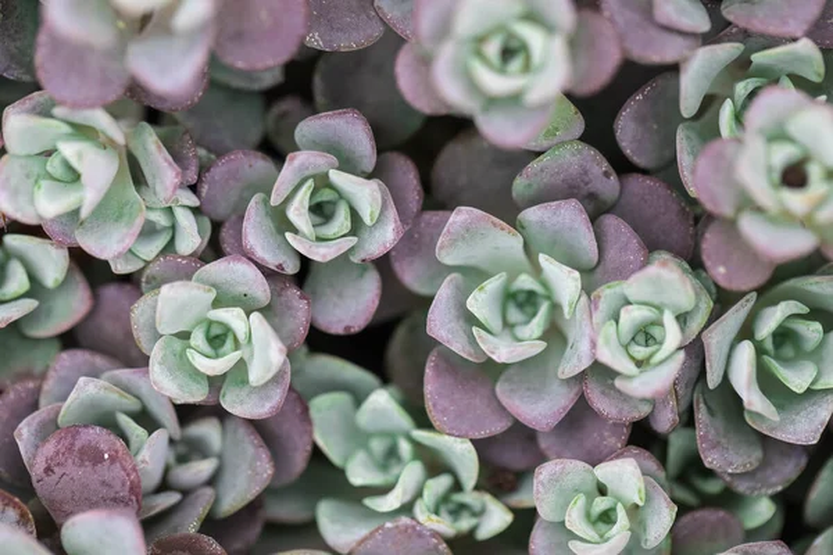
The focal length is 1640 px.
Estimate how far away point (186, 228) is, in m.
0.292
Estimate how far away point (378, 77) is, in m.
0.310
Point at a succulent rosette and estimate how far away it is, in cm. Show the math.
Location: (510, 308)
Opposite edges: (451, 433), (568, 200)
Span in the image = √((568 - 451)² + (433 - 200)²) = 261 px
True span ≈ 4.7 cm
Distance from the camera = focal length · true span / span in the image = 1640 · 4.7 / 261 = 29.5 cm
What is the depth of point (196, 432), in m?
0.305
